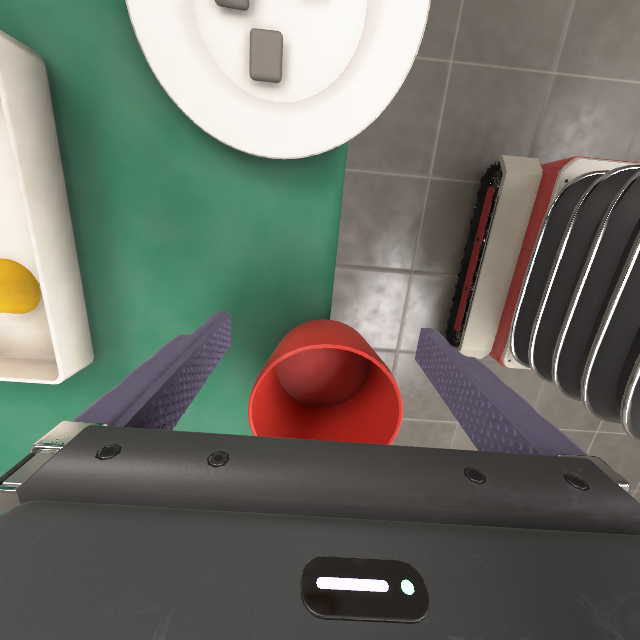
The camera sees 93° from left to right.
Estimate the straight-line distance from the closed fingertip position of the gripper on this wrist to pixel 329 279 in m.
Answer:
0.075

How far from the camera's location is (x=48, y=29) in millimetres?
205

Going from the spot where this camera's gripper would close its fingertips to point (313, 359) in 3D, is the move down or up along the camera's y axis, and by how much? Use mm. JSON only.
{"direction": "down", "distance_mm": 26}

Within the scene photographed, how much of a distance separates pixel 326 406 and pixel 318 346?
12.3 centimetres

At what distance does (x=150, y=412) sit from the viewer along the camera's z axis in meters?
0.104

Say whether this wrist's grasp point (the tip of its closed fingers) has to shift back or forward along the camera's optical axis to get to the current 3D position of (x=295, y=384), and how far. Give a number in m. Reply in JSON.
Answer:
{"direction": "forward", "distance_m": 0.082}

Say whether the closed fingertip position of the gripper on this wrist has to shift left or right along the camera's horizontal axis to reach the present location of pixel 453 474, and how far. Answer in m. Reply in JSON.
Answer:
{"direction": "right", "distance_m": 0.027}

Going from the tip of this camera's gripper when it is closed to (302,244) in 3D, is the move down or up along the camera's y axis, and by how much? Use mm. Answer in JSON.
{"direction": "up", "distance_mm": 74}

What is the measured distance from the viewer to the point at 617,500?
66mm

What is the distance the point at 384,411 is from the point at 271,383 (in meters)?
0.099

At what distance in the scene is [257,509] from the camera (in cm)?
5.8

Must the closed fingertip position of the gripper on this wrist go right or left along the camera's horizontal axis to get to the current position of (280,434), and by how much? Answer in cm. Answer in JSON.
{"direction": "left", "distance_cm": 3.6}

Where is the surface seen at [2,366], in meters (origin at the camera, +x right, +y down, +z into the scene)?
(-0.273, 0.040, 0.259)

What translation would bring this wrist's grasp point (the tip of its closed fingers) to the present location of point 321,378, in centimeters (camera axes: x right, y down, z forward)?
(-0.2, 4.5, 8.0)

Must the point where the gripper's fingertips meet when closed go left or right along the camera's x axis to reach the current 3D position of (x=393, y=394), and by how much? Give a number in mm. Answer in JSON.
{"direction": "right", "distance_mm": 51}

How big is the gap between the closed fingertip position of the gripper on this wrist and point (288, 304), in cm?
7.3

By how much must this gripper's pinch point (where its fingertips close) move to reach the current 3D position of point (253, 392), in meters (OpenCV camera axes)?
(-0.049, 0.038, -0.001)

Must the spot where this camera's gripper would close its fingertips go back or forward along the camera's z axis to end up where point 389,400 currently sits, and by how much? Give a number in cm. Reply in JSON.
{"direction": "forward", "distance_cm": 2.8}

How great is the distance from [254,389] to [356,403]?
11.6cm

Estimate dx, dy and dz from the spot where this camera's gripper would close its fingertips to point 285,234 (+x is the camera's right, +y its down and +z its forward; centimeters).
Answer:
(-3.2, -8.2, 4.1)
